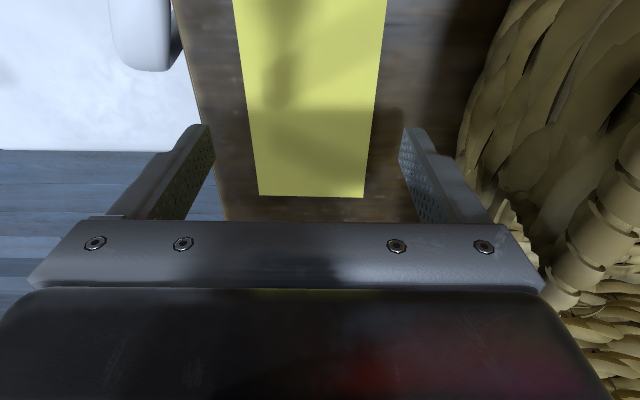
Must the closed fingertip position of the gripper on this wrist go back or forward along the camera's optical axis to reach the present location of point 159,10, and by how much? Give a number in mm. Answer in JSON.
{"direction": "forward", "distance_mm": 74}

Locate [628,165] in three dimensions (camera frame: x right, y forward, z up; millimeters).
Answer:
(67, 67, 7)

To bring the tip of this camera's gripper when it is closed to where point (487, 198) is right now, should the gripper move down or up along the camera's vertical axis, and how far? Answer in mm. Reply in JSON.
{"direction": "down", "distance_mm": 29}

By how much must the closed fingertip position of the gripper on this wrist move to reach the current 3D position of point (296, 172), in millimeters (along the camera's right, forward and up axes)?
(-9, 52, -11)

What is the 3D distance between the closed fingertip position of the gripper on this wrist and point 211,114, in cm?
7.1

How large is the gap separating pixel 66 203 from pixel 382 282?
1509mm

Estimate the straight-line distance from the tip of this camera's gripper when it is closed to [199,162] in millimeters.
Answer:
54

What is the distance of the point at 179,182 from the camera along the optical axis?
12.3 centimetres

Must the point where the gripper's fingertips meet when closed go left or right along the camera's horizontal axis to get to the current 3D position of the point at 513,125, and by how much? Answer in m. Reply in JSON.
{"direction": "right", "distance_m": 0.087}

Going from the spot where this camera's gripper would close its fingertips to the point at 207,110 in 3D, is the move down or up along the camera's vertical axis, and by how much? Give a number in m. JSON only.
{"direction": "up", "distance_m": 0.025}

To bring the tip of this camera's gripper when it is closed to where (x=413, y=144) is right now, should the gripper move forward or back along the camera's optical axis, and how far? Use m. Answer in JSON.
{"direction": "back", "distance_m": 0.021}

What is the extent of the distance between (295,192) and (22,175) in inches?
54.66

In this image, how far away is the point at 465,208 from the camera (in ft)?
0.338

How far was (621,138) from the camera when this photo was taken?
2.96 inches

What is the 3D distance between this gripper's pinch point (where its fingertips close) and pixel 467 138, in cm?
9.0

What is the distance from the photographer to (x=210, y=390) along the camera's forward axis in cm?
4.8

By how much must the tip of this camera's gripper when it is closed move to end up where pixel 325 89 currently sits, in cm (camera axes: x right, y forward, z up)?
(1.0, 1.7, 3.4)

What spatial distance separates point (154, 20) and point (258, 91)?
0.445ft

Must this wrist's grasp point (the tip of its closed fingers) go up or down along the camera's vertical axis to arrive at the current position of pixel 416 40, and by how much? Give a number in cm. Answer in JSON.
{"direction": "up", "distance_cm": 5.5}

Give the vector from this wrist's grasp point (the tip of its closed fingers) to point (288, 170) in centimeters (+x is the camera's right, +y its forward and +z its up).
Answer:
(-1.5, 5.1, -1.0)
